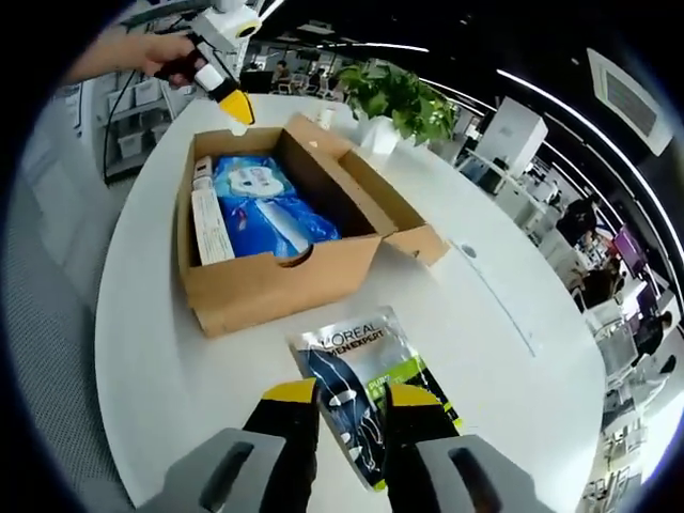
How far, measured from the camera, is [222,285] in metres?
0.128

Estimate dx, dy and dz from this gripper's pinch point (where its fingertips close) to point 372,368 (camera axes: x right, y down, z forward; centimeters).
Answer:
(0.8, 3.0, 6.7)

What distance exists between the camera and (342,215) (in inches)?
8.56

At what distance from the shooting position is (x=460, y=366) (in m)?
0.231

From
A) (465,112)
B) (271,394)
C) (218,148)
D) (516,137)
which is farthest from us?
(465,112)

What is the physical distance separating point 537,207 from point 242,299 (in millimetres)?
3358

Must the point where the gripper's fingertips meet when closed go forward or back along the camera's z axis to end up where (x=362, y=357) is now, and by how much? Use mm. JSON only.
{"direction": "forward", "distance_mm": 71}

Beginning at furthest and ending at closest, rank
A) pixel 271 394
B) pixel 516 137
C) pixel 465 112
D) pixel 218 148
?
pixel 465 112 → pixel 516 137 → pixel 218 148 → pixel 271 394

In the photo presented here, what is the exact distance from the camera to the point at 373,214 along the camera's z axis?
0.202 metres

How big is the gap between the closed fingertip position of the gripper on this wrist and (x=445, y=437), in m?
0.074

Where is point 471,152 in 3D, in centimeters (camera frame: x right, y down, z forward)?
(191.8, -195.1, 283.0)

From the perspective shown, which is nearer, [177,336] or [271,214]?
[177,336]

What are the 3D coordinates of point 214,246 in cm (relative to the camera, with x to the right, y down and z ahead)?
(-10.6, -2.2, 15.2)

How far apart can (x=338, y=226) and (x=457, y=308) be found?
0.203 metres

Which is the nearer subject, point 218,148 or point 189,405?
point 189,405

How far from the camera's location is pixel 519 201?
2238mm

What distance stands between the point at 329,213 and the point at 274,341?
0.460 ft

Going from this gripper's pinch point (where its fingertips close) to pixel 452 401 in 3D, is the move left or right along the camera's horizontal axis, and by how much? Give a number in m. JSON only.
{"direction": "right", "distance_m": 0.098}

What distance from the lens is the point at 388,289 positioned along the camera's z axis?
0.898 feet

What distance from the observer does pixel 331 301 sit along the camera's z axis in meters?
0.234

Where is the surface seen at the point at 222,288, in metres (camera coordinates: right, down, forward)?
(-0.083, 0.008, 0.130)

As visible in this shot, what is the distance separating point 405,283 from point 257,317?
0.188 metres

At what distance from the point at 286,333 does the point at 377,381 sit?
0.093 meters

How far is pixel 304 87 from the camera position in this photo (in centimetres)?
417.1

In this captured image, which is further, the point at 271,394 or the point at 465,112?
the point at 465,112

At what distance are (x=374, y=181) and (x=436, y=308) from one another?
0.238 metres

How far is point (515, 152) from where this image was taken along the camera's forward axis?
138.50 inches
